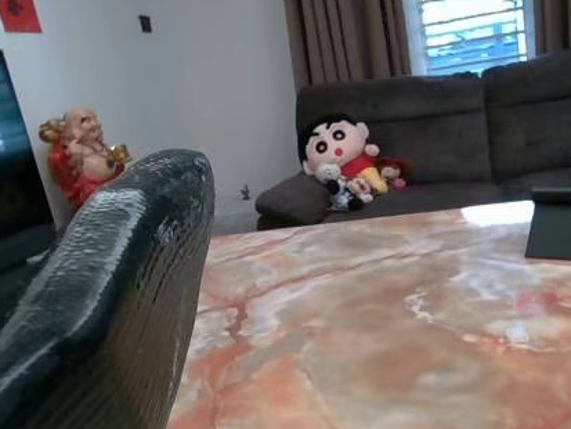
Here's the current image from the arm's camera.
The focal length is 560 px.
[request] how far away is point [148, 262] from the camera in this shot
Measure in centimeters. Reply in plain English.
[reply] Along the camera's viewing axis, point [148, 262] is 6.6 cm out.
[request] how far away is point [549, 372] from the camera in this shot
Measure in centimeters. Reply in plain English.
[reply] Along the camera's viewing axis, point [549, 372] is 36.6 cm out.
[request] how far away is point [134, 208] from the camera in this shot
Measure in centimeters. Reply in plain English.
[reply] Along the camera's viewing axis, point [134, 208] is 6.9 cm out.
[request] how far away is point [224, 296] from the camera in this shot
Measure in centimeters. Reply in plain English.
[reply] Along the camera's viewing axis, point [224, 296] is 64.4 cm out.
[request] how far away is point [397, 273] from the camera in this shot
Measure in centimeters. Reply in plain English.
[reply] Along the camera's viewing axis, point [397, 273] is 60.6 cm out.
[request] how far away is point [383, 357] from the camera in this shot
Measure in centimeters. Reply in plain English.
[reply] Along the camera's viewing axis, point [383, 357] is 43.4 cm out.
